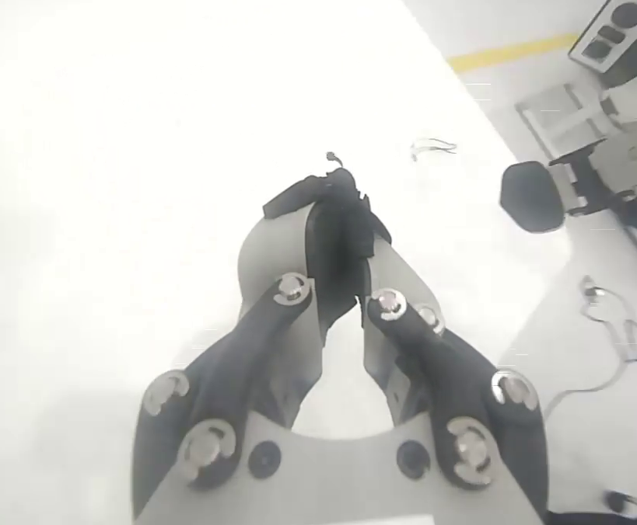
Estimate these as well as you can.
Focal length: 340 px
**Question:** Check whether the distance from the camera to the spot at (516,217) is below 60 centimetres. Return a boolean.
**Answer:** True

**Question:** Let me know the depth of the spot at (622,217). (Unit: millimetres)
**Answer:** 1795 millimetres

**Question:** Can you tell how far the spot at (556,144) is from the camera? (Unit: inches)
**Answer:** 72.3 inches

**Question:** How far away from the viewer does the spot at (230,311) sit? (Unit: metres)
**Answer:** 0.319 metres

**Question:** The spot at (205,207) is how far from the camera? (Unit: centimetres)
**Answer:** 33.2 centimetres

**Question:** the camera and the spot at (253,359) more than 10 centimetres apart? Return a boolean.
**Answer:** False

